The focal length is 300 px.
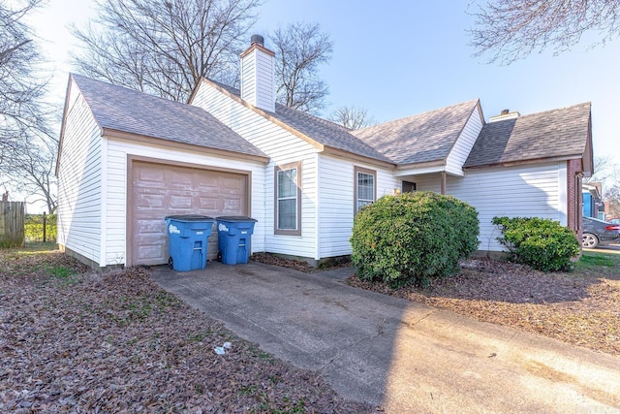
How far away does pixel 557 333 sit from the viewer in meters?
3.53

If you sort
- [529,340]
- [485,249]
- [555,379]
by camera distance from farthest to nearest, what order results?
[485,249] → [529,340] → [555,379]

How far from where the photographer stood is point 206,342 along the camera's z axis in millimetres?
2971

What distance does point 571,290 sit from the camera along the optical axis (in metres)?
5.34

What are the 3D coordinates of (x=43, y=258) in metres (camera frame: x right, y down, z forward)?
(-7.42, 1.43, 8.31)

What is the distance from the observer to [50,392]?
2.07 m

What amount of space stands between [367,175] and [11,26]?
1104cm

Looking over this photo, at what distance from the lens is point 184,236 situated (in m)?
6.04

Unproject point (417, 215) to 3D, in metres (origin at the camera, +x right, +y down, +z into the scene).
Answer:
(1.81, 0.15, 5.05)

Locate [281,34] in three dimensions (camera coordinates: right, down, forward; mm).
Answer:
(-1906, -11501, 19938)

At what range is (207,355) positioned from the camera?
8.85 feet

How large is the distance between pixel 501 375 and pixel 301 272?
435 centimetres

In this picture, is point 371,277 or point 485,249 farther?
point 485,249

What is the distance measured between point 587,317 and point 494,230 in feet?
17.7

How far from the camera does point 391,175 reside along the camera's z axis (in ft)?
29.9

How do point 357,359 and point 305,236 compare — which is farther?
point 305,236

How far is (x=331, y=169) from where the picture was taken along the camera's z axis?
7.34m

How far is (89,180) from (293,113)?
6.20 meters

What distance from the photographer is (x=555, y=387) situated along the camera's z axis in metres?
2.46

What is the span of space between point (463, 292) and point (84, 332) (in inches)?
209

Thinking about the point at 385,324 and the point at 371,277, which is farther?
the point at 371,277

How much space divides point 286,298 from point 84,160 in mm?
6242

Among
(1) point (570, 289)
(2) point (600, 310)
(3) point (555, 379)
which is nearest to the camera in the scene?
(3) point (555, 379)
